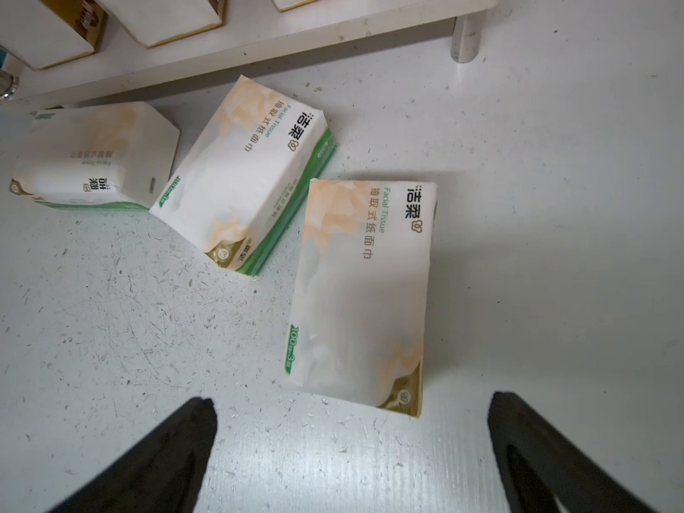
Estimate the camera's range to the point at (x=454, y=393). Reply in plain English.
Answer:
Maybe 209 mm.
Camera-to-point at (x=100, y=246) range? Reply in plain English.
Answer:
That's 313 mm.
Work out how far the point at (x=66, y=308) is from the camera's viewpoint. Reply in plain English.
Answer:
About 303 mm from the camera.
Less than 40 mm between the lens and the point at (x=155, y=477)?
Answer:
no
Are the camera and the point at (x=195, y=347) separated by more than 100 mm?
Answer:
yes
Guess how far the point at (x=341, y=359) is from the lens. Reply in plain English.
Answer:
The depth is 176 mm.
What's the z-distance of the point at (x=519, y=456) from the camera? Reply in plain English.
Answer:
Somewhere near 79 mm.
